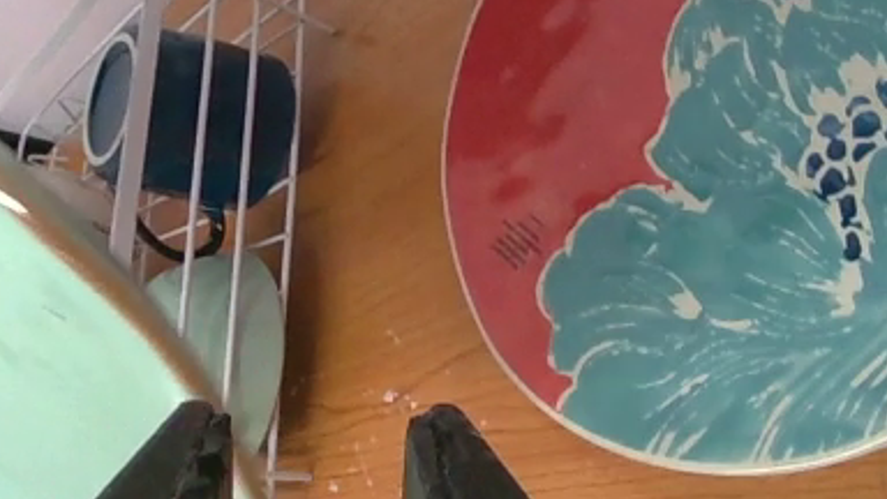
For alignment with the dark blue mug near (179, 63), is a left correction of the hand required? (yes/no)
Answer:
Yes
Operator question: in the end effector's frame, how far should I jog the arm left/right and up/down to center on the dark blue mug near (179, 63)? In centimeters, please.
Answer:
7.2 centimeters left / 10.6 centimeters down
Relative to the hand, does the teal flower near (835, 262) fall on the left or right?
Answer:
Right
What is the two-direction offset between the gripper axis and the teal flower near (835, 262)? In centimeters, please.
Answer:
12.9 centimeters right / 6.1 centimeters down
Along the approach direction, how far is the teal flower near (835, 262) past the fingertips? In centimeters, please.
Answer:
11.7 centimeters
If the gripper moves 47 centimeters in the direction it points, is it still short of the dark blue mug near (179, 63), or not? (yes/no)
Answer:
No
